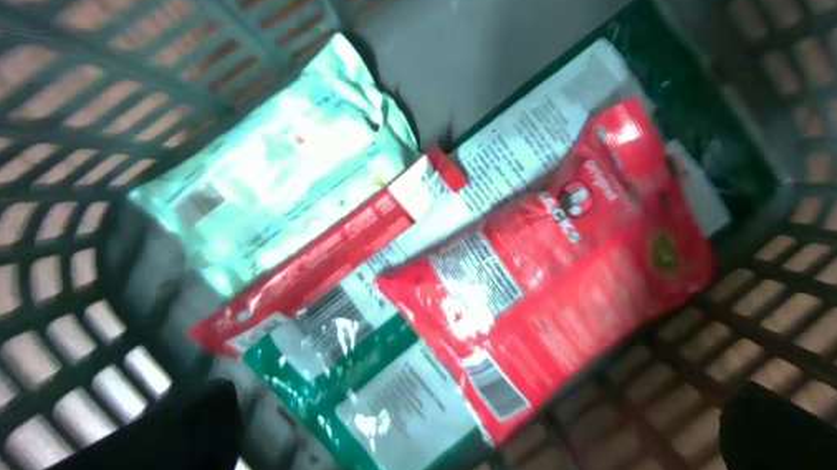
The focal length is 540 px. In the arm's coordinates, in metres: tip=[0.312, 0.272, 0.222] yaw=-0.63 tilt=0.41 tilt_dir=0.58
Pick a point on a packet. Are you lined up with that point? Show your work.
Packet: at (584, 258)
Spot straight below the gripper: (421, 264)
Gap right in the image: about 0.079 m
Gap up in the image: about 0.003 m
Image right, in the arm's axes = (cos(yaw), sin(yaw)) = (cos(-0.63), sin(-0.63)) = (0.808, -0.589)
Image up, in the arm's axes = (-sin(yaw), cos(yaw)) = (0.589, 0.808)
Move = gap right * image right + gap up * image up = 0.079 * (0.808, -0.589) + 0.003 * (0.589, 0.808) = (0.066, -0.044) m
New position = tip + move = (0.312, 0.272) + (0.066, -0.044) = (0.378, 0.228) m
Length of the move = sqrt(0.066^2 + (-0.044)^2) = 0.079 m
Lined up (within 0.02 m)? 0.079 >= 0.02, so no
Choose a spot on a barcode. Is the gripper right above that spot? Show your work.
Barcode: at (497, 391)
Spot straight below the gripper: (421, 264)
Gap right in the image: about 0.037 m
Gap up in the image: about -0.065 m
Image right, in the arm's axes = (cos(yaw), sin(yaw)) = (cos(-0.63), sin(-0.63)) = (0.808, -0.589)
Image up, in the arm's axes = (-sin(yaw), cos(yaw)) = (0.589, 0.808)
Move = gap right * image right + gap up * image up = 0.037 * (0.808, -0.589) + (-0.065) * (0.589, 0.808) = (-0.008, -0.074) m
New position = tip + move = (0.312, 0.272) + (-0.008, -0.074) = (0.304, 0.198) m
Length of the move = sqrt((-0.008)^2 + (-0.074)^2) = 0.074 m
Lined up (within 0.02 m)? 0.074 >= 0.02, so no
